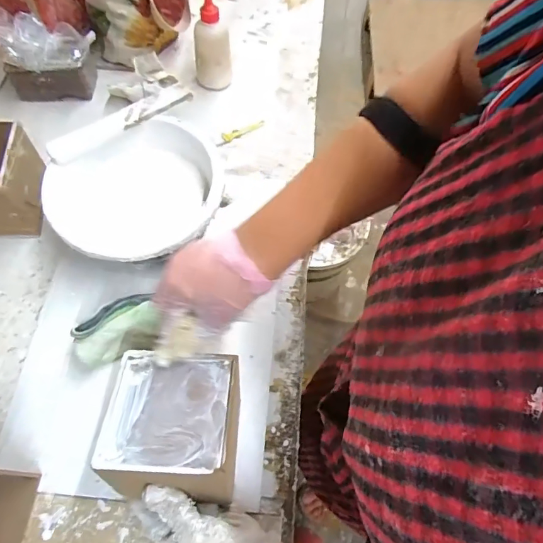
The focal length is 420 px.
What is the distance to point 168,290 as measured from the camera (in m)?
0.334

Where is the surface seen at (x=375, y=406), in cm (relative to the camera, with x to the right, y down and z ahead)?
(5.2, 6.8, 20.5)

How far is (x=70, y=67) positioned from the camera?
2.223 feet

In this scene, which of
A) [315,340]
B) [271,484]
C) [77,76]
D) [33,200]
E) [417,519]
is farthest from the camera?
[315,340]

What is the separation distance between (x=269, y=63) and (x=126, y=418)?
2.225ft

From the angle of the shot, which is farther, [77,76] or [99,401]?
[77,76]

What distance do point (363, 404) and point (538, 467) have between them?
0.096m

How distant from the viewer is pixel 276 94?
0.752 meters

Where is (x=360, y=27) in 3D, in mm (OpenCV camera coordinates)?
(391, -1069, 1941)

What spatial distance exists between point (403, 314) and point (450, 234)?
4.3 centimetres

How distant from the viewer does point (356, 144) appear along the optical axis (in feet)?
1.021

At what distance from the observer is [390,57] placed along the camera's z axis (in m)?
1.681

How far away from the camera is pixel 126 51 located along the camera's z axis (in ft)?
2.437

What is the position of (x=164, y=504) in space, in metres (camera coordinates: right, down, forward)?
(-0.094, 0.204, 0.347)

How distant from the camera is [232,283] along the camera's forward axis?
0.326 meters

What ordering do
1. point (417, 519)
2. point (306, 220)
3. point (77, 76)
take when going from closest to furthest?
point (417, 519) < point (306, 220) < point (77, 76)

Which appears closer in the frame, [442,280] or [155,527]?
[442,280]

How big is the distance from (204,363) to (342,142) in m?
0.232

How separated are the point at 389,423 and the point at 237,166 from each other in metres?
0.539

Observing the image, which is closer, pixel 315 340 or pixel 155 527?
pixel 155 527

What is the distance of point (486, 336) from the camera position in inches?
5.91

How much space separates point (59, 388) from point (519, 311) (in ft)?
1.679

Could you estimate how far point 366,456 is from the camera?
203 millimetres
